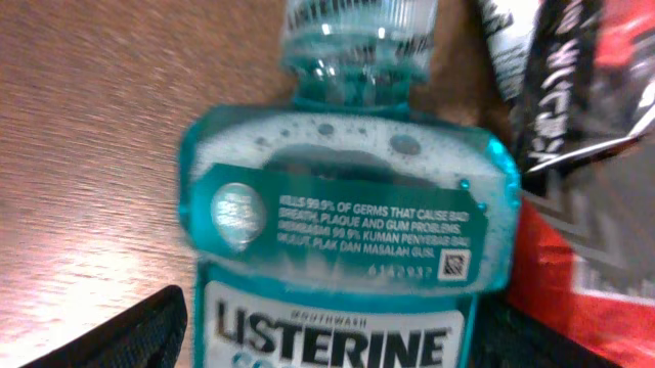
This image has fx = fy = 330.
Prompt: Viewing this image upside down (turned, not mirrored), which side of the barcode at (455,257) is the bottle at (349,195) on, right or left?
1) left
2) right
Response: 2

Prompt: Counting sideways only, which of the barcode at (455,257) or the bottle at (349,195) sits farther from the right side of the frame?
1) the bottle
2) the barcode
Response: 1

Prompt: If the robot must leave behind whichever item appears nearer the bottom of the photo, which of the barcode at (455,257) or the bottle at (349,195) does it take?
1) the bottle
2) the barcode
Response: 1

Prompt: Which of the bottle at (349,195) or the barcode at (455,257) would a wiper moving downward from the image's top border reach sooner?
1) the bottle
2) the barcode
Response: 1

